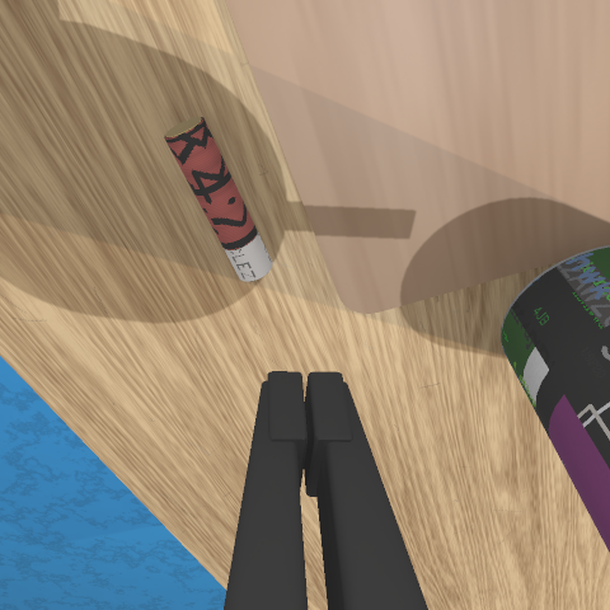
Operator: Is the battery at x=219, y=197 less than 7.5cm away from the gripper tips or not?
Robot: yes
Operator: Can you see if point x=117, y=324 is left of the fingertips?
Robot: yes
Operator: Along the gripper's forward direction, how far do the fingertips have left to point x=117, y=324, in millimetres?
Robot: approximately 59mm
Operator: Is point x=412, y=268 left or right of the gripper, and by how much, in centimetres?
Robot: right: 3.7cm
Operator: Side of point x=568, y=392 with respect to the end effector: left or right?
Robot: right
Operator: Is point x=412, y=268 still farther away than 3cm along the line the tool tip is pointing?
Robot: yes
